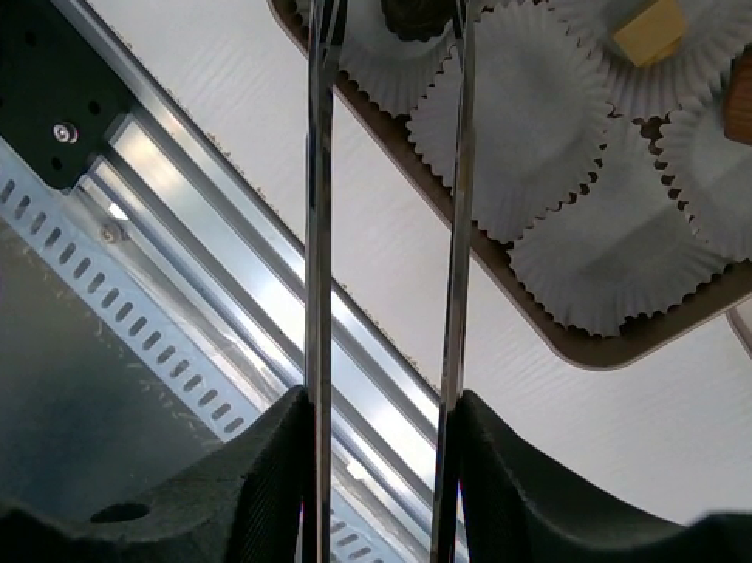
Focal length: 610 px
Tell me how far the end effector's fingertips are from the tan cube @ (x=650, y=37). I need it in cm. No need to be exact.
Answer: approx 15 centimetres
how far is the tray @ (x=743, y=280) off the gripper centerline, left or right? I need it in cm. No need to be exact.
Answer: Just about 12 centimetres to the right.
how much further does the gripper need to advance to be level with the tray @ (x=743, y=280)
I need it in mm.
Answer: Estimated 62 millimetres.
